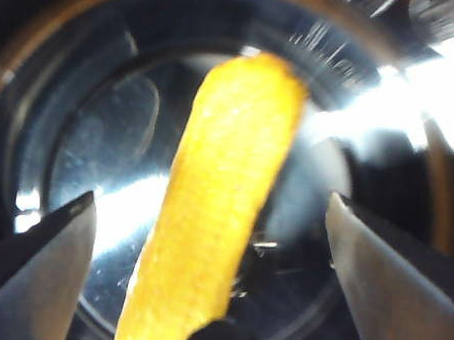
The left/right gap between the gripper fingers and the corn at pixel x=242, y=125 measures 1.0 cm to the right.
Only counting the approach direction, the corn at pixel x=242, y=125 is forward of the fingertip plane by 2.4 cm.
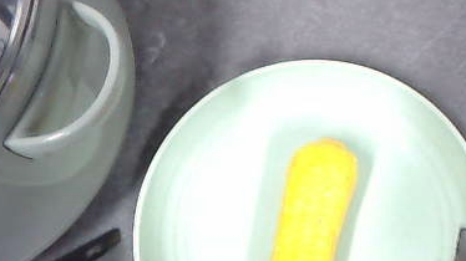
The left/right gap between the gripper fingers and the corn at pixel x=322, y=173 measures 1.7 cm to the right.
Only counting the approach direction, the pale green plate at pixel x=213, y=185 is forward of the fingertip plane by 19.8 cm.
